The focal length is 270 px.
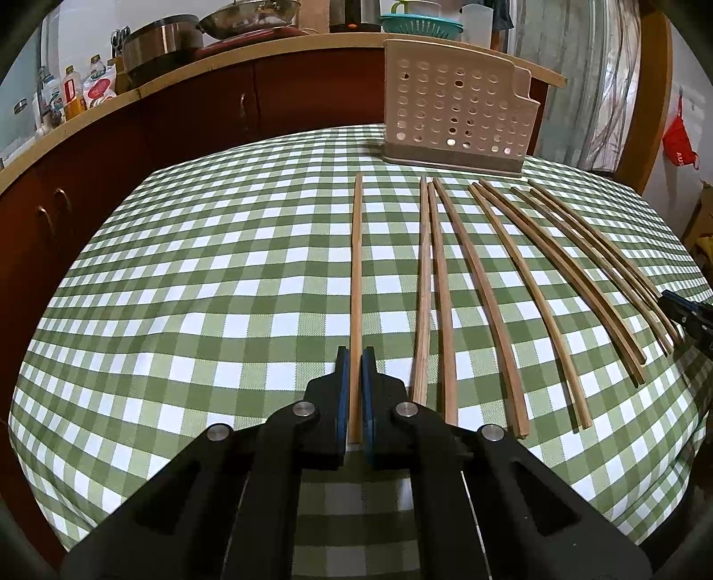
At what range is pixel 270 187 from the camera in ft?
0.837

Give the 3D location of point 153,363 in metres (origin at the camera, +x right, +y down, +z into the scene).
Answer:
(-0.116, 0.043, 0.121)

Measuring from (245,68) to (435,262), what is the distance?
2.092 feet

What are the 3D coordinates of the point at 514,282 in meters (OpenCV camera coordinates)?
(0.107, -0.004, 0.164)

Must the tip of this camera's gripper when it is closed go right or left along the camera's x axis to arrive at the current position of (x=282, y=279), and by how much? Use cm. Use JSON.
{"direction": "left", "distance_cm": 4.5}

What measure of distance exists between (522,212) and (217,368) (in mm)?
270

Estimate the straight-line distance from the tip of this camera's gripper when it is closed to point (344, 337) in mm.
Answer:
14

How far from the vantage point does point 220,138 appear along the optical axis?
0.575 m

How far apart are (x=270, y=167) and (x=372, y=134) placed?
183 mm

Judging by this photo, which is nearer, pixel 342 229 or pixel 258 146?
pixel 342 229

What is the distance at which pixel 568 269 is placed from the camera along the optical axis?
165mm

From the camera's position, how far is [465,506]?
39mm

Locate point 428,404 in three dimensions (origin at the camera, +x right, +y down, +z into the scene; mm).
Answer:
(34, 53, 115)

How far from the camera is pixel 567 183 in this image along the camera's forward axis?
299mm

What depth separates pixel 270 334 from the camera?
0.139 meters

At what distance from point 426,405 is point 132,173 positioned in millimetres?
814

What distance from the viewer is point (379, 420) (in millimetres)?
72

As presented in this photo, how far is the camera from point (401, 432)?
6.8 centimetres

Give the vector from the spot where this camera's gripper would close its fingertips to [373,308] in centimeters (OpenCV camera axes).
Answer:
(1.0, -2.3, 2.0)

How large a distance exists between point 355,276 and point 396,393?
9.2 cm

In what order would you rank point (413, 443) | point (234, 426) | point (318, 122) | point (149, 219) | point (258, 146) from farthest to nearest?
1. point (318, 122)
2. point (258, 146)
3. point (149, 219)
4. point (234, 426)
5. point (413, 443)

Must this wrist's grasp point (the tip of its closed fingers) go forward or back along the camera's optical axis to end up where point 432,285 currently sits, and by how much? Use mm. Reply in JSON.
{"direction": "forward", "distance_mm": 32}

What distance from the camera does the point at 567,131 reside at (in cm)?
108.4

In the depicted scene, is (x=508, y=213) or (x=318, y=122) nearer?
(x=508, y=213)

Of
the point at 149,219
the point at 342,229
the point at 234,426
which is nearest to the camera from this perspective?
the point at 234,426
